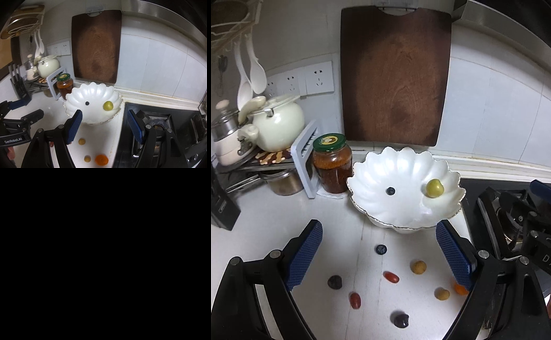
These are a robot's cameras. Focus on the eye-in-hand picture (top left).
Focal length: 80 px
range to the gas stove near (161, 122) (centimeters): 25.8
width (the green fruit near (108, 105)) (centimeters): 5.0
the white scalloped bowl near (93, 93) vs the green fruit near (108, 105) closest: green fruit
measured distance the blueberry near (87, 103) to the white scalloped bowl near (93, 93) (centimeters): 8.8
